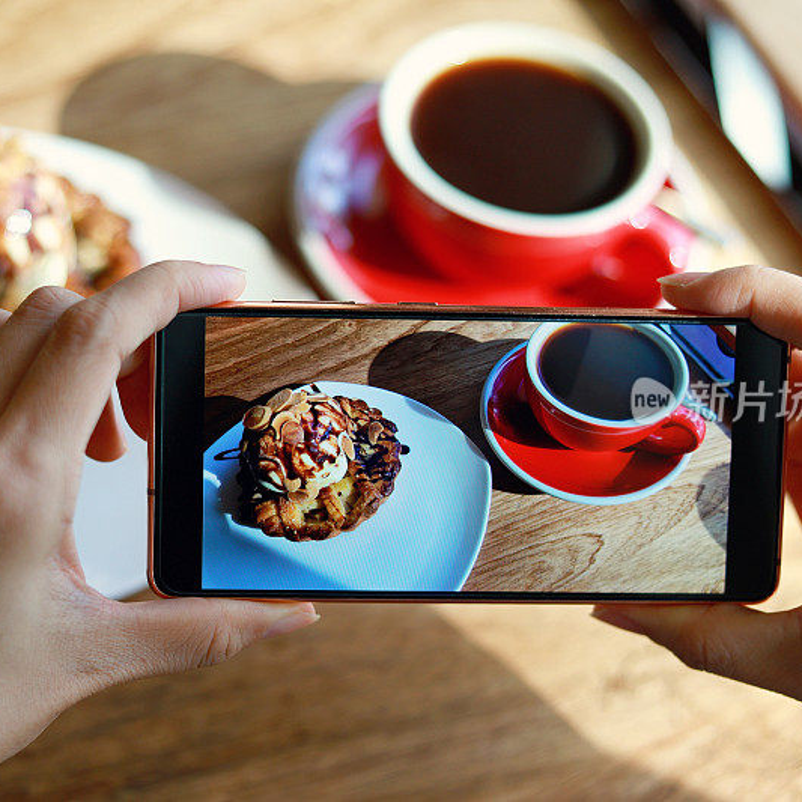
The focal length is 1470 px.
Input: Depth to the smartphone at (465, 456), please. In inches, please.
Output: around 14.0 inches
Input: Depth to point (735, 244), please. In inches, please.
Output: around 18.2 inches
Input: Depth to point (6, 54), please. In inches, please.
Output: around 19.0 inches
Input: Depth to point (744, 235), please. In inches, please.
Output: around 18.6 inches
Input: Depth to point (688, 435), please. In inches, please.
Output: around 13.9 inches
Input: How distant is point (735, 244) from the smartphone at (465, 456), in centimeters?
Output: around 15.4 centimeters
